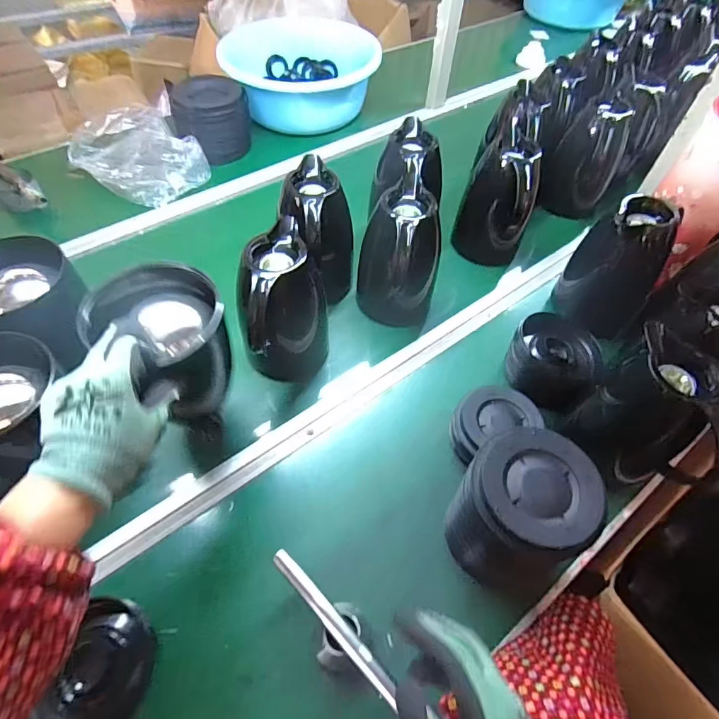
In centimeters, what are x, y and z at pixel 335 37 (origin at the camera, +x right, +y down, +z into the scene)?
(-6.6, -86.7, 119.0)

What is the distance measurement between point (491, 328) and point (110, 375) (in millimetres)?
576

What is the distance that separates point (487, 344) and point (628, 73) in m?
0.695

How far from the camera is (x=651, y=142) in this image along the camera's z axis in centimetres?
93.7

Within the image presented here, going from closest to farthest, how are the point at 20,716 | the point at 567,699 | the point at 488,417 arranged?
the point at 20,716, the point at 567,699, the point at 488,417

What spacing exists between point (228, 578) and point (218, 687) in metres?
0.102

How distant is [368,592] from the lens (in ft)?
1.683

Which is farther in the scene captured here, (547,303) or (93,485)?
(547,303)

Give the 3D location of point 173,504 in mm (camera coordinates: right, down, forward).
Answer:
(-242, 188, 574)

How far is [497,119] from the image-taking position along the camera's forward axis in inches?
33.36

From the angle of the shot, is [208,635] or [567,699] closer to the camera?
[567,699]

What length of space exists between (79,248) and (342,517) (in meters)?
0.663

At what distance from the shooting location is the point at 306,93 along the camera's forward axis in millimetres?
1048

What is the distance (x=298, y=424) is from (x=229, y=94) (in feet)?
2.404

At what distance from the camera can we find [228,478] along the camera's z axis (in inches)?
23.07

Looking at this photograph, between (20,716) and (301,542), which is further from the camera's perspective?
(301,542)

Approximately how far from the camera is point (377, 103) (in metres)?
1.220

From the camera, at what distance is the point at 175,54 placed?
2168 mm

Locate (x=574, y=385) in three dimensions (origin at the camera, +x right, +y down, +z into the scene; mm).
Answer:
(303, 36, 624)

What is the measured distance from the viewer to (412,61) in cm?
118.0

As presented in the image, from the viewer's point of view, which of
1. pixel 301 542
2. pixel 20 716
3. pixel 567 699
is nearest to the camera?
pixel 20 716

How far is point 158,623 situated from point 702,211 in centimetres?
94.7

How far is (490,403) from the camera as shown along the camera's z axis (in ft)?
2.013
